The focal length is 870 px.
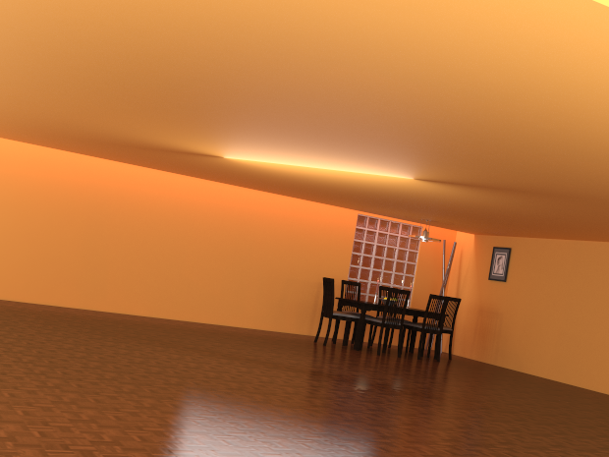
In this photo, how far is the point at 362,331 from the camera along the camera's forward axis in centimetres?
1043

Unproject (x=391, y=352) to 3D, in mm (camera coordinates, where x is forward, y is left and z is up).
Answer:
(10796, -1088, -1550)

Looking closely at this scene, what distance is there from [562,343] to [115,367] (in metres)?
6.18

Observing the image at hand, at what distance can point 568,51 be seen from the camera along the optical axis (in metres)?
2.96

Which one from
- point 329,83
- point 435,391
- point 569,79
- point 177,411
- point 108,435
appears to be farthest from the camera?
point 435,391

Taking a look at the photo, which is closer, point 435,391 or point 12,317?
point 435,391

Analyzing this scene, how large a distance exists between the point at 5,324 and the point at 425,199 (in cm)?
402

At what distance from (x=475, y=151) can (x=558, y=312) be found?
18.7ft

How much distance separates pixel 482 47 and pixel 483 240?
29.8ft

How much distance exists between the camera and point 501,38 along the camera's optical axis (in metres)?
2.95

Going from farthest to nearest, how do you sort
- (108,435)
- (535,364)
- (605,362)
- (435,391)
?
(535,364)
(605,362)
(435,391)
(108,435)

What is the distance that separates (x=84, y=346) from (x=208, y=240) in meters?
4.18

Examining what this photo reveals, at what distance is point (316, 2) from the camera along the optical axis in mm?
2915

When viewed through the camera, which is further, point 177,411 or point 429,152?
point 429,152

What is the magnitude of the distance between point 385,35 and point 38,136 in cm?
611

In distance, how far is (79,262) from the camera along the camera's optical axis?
1018 cm

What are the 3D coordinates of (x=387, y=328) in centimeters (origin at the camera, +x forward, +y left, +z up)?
(1057, -102, -123)

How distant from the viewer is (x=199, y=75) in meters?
4.41

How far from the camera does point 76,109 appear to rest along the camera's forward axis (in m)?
6.35

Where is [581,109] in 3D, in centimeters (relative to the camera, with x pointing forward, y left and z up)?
(375, -120, 52)

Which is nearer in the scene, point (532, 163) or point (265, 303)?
point (532, 163)

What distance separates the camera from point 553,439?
5538 millimetres

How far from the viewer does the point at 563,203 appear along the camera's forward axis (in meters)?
7.08
